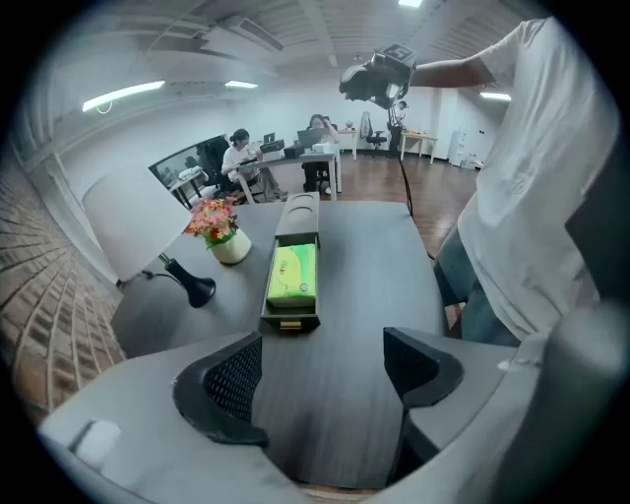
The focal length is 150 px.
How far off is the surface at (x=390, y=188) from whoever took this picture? ~219.4 centimetres
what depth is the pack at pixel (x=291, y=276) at ~29.1 centimetres
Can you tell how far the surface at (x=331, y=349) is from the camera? ~24.9 centimetres
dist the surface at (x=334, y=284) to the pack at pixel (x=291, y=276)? ~10.9 centimetres
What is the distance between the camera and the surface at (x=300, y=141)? ~132.7 centimetres
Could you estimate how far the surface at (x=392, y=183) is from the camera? ~232.1 centimetres
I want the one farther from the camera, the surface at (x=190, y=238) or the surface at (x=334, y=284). The surface at (x=190, y=238)
